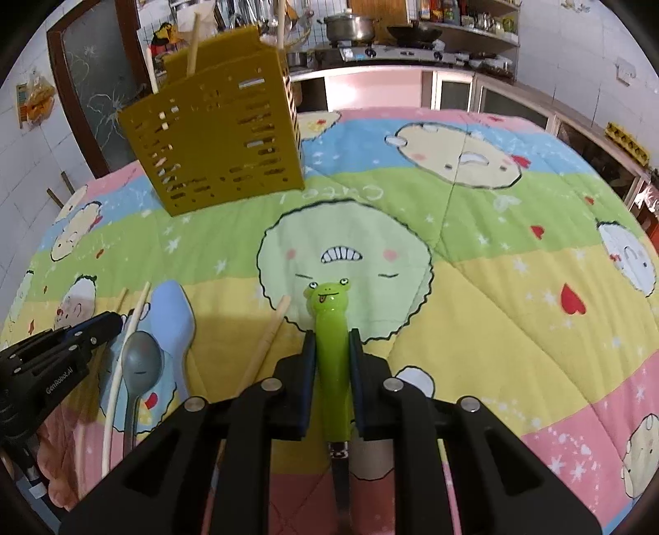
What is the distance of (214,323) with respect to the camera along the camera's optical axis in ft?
0.471

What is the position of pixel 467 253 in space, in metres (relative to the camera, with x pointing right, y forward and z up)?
(0.092, 0.153, 0.011)

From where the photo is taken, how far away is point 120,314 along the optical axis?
155mm

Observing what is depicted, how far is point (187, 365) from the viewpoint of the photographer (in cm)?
12.8

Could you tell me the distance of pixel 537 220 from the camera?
0.158 metres

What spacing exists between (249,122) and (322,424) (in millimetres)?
211

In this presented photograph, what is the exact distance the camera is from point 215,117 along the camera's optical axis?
160 millimetres

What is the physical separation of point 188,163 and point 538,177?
357 millimetres

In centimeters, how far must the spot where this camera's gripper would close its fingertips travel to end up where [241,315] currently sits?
5.8

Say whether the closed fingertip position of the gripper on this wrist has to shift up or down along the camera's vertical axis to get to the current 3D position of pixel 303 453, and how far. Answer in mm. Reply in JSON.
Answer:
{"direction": "down", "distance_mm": 50}

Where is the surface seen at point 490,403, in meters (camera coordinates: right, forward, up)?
(0.080, 0.096, -0.067)

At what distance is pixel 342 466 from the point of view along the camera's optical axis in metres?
0.087

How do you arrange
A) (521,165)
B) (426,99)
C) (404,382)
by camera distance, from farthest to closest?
(426,99), (521,165), (404,382)

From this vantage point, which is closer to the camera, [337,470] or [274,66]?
[337,470]

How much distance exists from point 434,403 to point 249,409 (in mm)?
58

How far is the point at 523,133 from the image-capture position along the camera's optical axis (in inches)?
10.53

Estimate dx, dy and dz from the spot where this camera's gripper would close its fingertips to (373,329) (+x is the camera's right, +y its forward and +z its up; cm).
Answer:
(2.2, 0.3, 0.5)

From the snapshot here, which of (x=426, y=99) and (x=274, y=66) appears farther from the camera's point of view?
(x=426, y=99)

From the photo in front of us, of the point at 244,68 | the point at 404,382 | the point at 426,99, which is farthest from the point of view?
the point at 426,99

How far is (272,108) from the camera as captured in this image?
0.164 meters

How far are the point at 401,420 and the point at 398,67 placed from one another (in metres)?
1.272

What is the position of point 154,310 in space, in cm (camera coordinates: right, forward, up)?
(-12.3, 14.5, -2.8)

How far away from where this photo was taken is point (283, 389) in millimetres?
74

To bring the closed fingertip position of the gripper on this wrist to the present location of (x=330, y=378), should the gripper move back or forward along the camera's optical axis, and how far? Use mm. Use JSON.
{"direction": "back", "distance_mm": 26}

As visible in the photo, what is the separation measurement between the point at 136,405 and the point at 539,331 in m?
0.255

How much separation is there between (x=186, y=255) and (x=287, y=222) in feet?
0.289

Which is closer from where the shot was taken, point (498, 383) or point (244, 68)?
point (498, 383)
